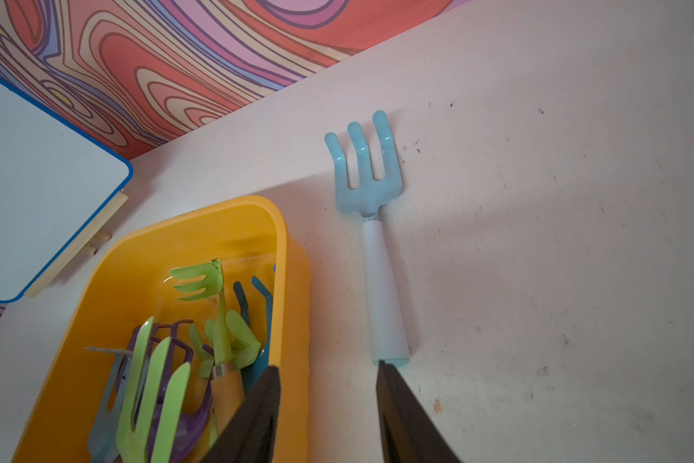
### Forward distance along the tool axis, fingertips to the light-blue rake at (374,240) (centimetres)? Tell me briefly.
The light-blue rake at (374,240): 12.4 cm.

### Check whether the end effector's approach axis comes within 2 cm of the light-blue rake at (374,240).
No.

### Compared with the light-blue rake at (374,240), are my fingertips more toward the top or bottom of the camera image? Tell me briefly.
The fingertips are closer to the bottom edge than the light-blue rake at (374,240).

